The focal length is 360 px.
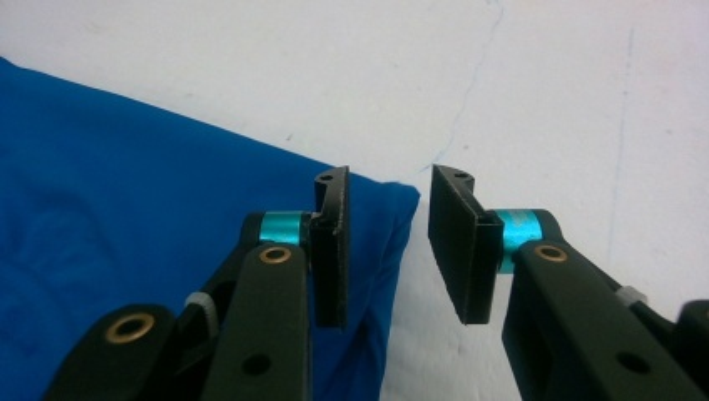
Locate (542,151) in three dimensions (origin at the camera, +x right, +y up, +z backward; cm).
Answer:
(8.5, 2.2, -16.4)

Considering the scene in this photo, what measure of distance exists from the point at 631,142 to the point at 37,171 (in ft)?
0.938

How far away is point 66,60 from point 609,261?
338mm

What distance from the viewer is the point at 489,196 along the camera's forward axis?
0.504 ft

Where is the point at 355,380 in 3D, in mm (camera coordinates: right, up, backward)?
(0, -60, -120)

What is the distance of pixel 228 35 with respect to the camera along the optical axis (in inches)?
9.61

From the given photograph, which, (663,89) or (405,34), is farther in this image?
(405,34)

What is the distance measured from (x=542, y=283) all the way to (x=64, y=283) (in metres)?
0.172

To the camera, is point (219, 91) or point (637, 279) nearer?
point (637, 279)

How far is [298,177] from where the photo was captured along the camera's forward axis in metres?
0.165

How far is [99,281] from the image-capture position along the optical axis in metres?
0.145

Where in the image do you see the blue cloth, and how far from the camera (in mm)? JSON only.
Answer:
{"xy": [126, 234], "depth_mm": 156}

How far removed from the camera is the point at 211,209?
0.162 meters

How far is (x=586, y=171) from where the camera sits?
15.6 centimetres

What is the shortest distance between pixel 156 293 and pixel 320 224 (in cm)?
9.6

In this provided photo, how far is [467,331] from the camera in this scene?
4.93 inches

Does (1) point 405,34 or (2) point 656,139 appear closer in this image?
(2) point 656,139

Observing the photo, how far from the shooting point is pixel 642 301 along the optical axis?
65 millimetres
